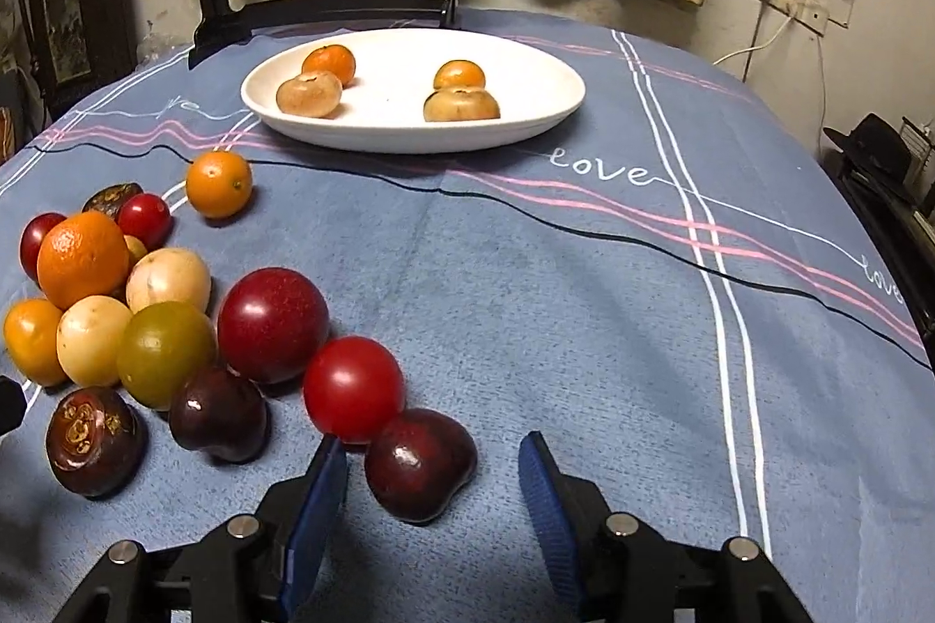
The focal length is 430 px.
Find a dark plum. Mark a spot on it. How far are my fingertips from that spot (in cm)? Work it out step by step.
Where the fingertips would meet: pixel (437, 453), depth: about 12.9 cm
Dark plum: pixel (421, 463), depth: about 10.9 cm
Forward = object depth - fingertip depth = 10.9 - 12.9 = -2.0 cm
Right of the fingertips: about -0.4 cm
Down from the fingertips: about -0.3 cm
Total distance = sqrt(forward^2 + right^2 + down^2) = sqrt((-2.0)^2 + (-0.4)^2 + (-0.3)^2) = 2.1 cm
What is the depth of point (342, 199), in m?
0.213
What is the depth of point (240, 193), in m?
0.199
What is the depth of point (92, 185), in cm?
24.0
